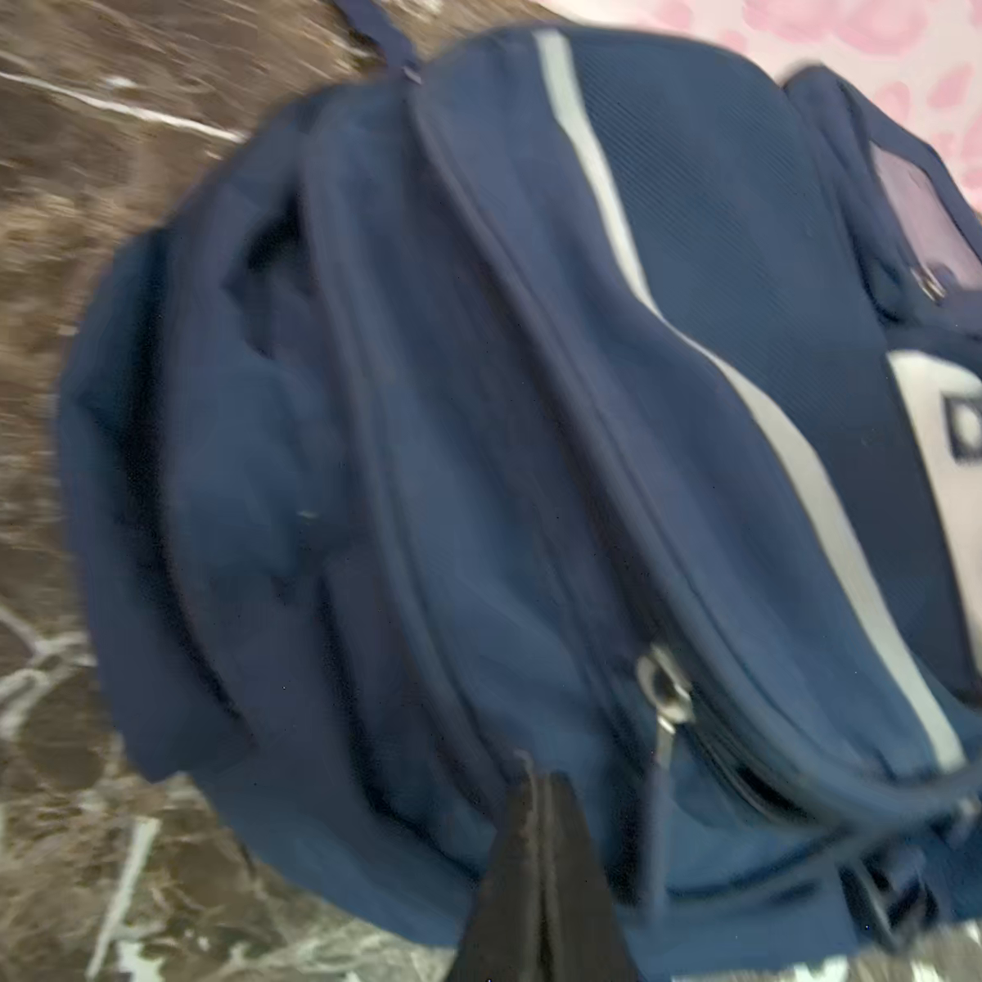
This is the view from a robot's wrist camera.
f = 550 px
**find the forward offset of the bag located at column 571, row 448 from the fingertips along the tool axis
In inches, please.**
Approximately 1.9 in.

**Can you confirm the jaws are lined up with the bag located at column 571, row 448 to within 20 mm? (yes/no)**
no

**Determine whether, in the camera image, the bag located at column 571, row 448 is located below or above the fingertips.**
Above.

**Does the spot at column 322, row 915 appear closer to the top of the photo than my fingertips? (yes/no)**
No.

